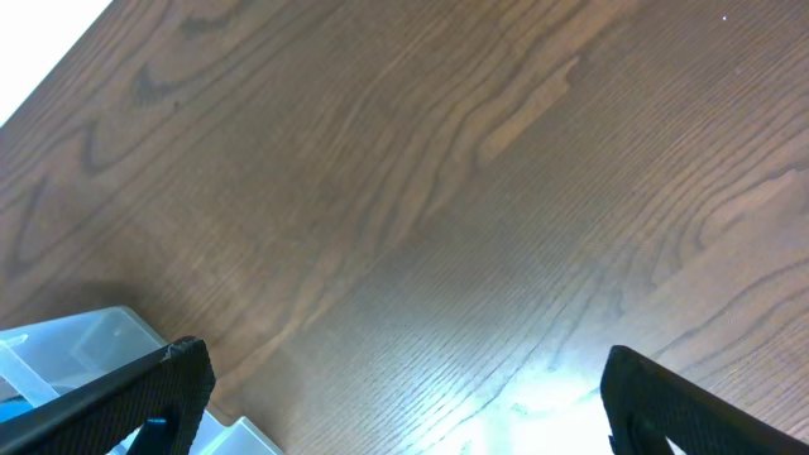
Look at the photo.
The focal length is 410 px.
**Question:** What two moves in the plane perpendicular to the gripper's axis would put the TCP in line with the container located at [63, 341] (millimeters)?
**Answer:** Left: 264 mm; down: 143 mm

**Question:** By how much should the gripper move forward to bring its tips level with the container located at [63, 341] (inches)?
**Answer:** Roughly 7.0 in

